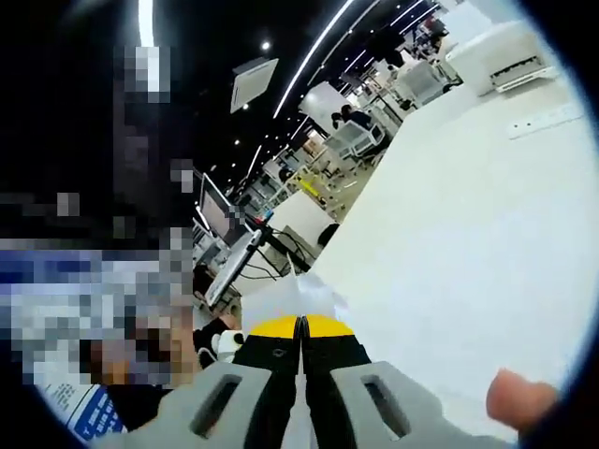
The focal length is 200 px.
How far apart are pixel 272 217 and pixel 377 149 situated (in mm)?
2051

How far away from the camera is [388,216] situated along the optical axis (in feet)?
1.192

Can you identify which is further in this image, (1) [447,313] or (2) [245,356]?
(1) [447,313]

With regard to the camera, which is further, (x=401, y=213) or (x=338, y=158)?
(x=338, y=158)

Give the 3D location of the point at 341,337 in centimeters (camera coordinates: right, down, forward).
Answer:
(2.0, 5.5, 8.6)

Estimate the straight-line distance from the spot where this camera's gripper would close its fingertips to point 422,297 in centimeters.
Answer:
14.2

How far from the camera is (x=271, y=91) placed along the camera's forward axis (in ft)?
12.132

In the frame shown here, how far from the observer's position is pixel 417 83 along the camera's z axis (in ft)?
4.603

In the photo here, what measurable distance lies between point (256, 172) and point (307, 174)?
2744mm

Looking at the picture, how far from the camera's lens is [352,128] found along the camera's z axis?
2.636 metres

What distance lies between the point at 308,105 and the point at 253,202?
3366 mm

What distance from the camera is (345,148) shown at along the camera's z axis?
3288mm

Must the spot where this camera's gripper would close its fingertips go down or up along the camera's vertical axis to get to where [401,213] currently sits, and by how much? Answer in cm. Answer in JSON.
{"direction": "up", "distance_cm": 8.0}

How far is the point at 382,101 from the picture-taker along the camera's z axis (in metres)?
2.742

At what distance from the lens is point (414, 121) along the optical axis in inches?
24.50

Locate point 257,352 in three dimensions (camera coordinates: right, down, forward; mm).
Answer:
(-19, 55, 72)

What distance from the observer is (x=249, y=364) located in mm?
63

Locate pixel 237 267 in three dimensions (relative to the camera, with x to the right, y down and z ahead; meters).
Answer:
(-0.172, 0.113, 0.511)

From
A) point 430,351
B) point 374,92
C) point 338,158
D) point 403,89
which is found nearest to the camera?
point 430,351

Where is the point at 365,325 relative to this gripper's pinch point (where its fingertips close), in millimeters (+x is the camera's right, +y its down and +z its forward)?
(73, 73, 96)

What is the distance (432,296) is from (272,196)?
485.5 cm

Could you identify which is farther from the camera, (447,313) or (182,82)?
(182,82)

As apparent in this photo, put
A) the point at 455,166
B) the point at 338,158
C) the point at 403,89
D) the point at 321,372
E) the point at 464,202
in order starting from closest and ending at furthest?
the point at 321,372
the point at 464,202
the point at 455,166
the point at 403,89
the point at 338,158

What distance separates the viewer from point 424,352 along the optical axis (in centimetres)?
13.2

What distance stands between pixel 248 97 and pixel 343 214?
2631 millimetres

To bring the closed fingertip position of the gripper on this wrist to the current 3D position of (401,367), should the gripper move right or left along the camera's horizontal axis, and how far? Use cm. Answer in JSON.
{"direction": "right", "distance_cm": 8.9}

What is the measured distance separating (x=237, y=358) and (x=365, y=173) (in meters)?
3.557
